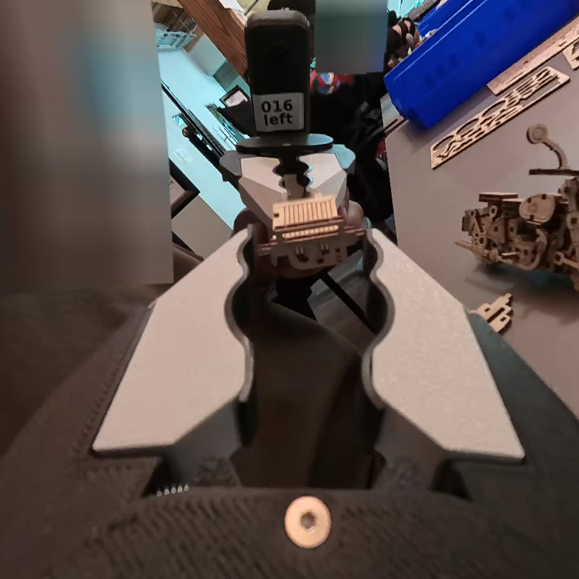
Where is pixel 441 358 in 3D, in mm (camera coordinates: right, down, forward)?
(33, 14, 79)

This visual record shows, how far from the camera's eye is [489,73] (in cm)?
55.7

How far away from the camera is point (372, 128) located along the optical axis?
117.0cm

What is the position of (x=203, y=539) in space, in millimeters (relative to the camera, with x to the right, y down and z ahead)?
(-11, 32, 51)

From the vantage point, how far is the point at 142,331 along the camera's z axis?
0.089 m

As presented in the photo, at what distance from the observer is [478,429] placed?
0.065 meters

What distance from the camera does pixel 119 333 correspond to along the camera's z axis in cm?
8.8

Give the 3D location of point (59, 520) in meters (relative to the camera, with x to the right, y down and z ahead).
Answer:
(-0.032, 0.032, 0.058)

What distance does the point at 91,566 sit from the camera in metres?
0.050

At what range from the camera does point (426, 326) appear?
0.283ft

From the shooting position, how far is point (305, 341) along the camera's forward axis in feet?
1.052

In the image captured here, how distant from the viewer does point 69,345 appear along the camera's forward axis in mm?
256
